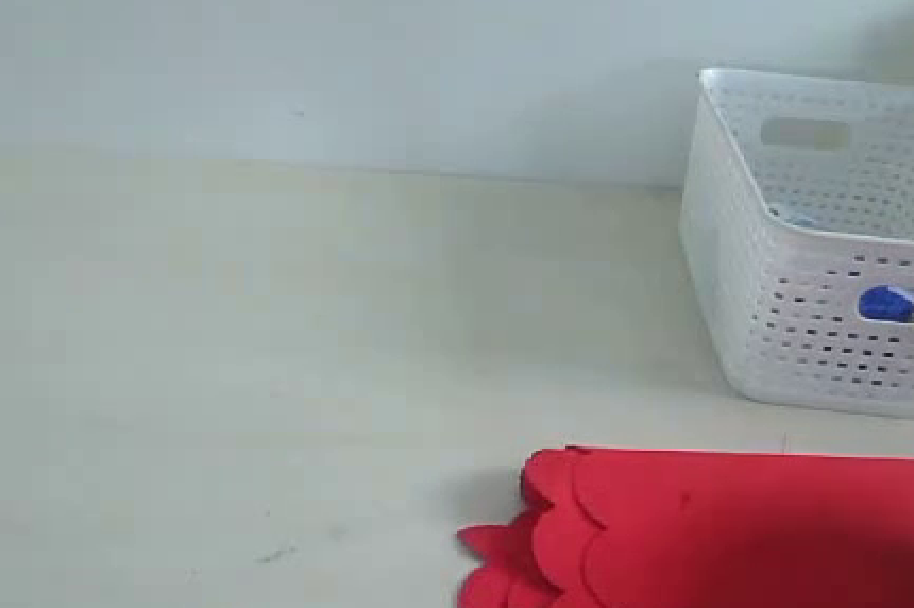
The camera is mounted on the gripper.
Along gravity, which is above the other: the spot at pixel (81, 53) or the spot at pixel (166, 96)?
The spot at pixel (81, 53) is higher.
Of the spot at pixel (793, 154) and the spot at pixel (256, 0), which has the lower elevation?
The spot at pixel (793, 154) is lower.
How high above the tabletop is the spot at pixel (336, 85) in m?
It's 0.052m up.
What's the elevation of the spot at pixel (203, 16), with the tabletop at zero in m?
It's 0.086m up.
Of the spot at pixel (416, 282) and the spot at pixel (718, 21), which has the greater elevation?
The spot at pixel (718, 21) is higher.
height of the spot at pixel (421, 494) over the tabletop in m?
It's 0.000m up.
